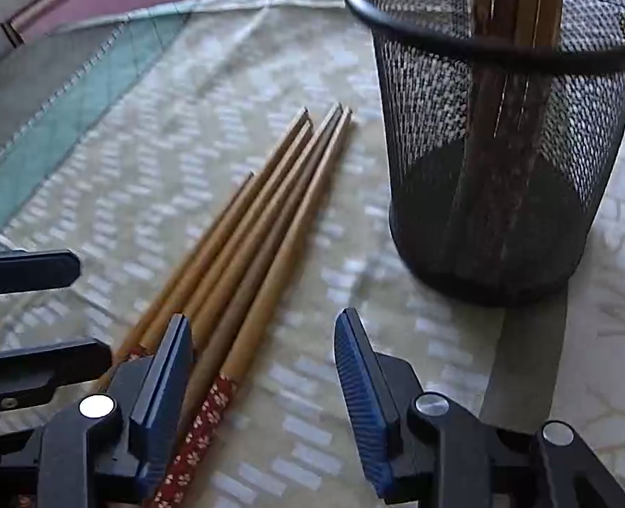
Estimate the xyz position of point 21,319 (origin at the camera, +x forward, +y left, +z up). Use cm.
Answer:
(18.2, 14.5, -3.7)

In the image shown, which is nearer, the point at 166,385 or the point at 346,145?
the point at 166,385

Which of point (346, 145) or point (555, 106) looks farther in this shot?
point (346, 145)

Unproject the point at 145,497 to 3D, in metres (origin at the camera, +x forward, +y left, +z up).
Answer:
(0.068, 0.029, -0.046)

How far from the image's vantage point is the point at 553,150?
0.090 m

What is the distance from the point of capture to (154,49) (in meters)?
0.323

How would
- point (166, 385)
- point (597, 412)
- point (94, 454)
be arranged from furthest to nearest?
point (597, 412), point (166, 385), point (94, 454)

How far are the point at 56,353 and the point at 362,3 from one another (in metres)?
0.138

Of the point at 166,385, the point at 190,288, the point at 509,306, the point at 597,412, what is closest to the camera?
the point at 166,385

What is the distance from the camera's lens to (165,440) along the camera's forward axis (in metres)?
0.082

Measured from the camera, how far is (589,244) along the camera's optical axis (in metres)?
0.148

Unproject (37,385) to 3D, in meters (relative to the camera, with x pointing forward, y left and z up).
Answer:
(0.114, 0.085, -0.044)

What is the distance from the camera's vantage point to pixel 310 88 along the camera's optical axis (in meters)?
0.243

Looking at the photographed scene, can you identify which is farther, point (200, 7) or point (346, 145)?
point (200, 7)

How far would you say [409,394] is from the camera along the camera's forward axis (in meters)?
0.092

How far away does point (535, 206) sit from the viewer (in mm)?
108

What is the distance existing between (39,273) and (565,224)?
19.9 centimetres

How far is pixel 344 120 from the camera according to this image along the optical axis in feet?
0.702

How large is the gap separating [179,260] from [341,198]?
7.6 centimetres

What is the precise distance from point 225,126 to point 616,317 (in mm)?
217

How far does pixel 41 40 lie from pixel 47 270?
44.0 cm

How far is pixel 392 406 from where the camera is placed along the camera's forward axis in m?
0.086

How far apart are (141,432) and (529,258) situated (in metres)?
0.118
